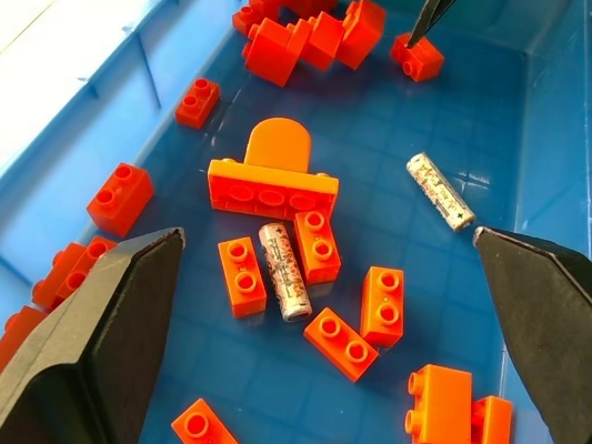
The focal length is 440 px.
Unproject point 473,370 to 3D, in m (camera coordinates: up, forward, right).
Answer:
(-0.064, 0.188, 0.076)

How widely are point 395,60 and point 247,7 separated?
4.05 inches

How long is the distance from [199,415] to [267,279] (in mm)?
65

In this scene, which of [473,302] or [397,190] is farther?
[397,190]

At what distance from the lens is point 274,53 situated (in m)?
0.247

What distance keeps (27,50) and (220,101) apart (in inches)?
5.18

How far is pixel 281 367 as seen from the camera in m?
0.183

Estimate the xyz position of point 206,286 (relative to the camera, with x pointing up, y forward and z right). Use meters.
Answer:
(-0.029, 0.199, -0.041)

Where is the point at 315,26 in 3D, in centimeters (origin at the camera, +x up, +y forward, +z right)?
(11.7, 26.0, 1.2)

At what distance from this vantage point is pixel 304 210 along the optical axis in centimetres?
20.7

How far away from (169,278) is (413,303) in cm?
14.1

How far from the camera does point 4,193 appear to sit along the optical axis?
15.6 cm

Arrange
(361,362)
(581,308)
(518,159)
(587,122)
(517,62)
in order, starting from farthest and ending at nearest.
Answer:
(517,62), (518,159), (587,122), (361,362), (581,308)

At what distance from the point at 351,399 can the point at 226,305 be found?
66 mm

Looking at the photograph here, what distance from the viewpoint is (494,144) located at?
25.9 cm

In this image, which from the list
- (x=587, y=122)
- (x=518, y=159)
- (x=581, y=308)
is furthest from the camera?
(x=518, y=159)

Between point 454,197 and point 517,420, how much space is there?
0.105 m

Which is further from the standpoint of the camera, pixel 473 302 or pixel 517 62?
pixel 517 62

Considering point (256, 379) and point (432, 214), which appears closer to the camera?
point (256, 379)

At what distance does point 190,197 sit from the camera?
223 millimetres

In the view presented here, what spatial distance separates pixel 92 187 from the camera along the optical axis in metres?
0.200

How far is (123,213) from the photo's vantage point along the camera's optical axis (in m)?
0.199

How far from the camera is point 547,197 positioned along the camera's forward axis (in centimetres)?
20.8
